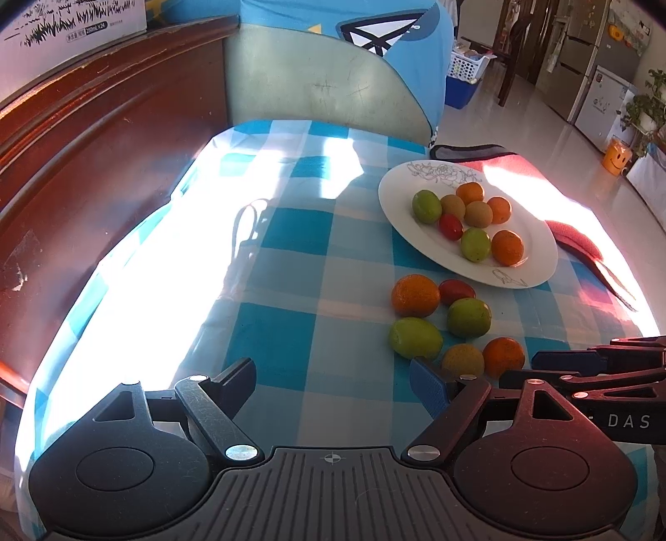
I'm wondering how far the spot at x=83, y=158 is from point x=249, y=46. In cm, please.
29.8 centimeters
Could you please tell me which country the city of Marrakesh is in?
Marrakesh is in Morocco.
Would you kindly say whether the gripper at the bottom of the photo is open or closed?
The gripper appears to be open, with its two jaws spread apart.
Tell me the distance between the white plate at x=537, y=254 and point x=592, y=206. In cm, please.
138.6 centimeters
distance from camera to the spot at x=83, y=158 in cm?
16.0 centimeters
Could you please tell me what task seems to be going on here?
The robot seems to be sorting or moving small fruits between the table and a plate.
Estimate depth: point x=349, y=313. In cm, please.
22.3 centimeters
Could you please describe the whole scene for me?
A black gripper reaches over a table covered with a blue and white checked cloth, where orange, green, brown and red fruit-like items lie both loose and on a white plate. Bright sunlight falls across the cloth, and a dark reddish-brown wooden piece stands along the left side. In the background there is a pale tiled floor, a fridge-like appliance, a basket and some greenery.
